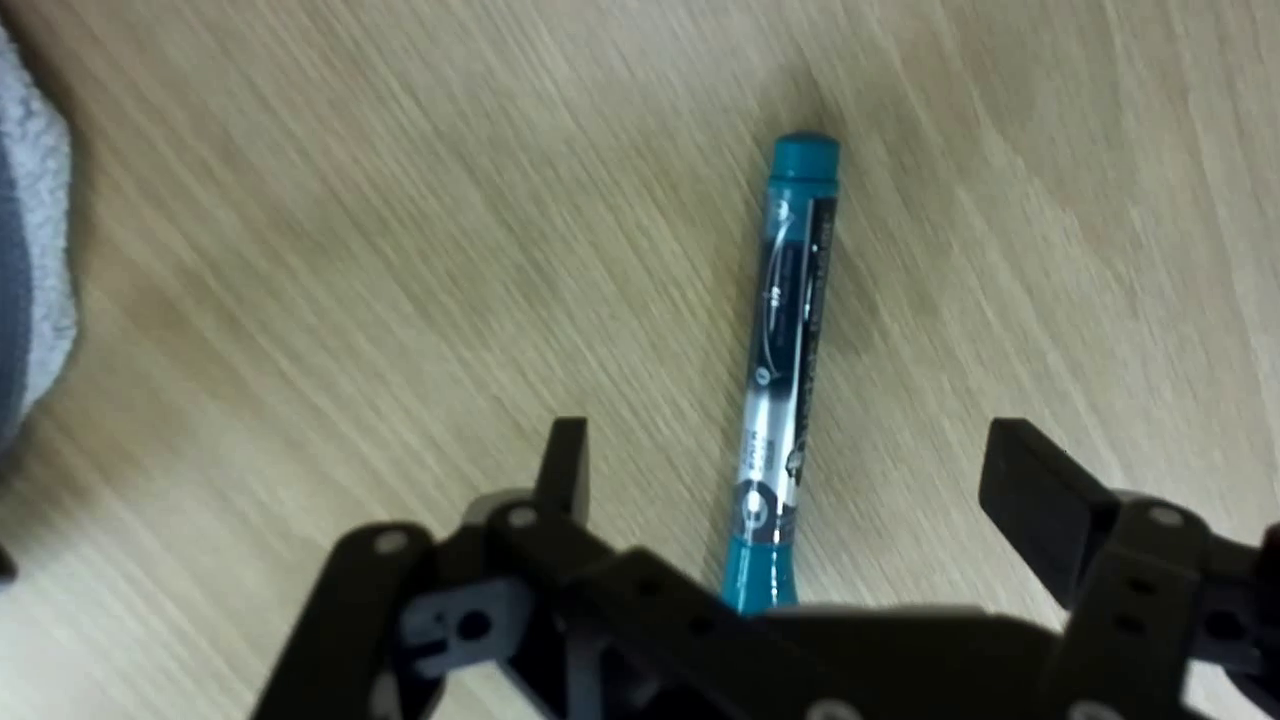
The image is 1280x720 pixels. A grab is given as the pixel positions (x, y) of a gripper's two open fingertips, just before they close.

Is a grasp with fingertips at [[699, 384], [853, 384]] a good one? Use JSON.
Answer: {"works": true}

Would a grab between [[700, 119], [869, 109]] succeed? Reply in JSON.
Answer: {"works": false, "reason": "off_balance"}

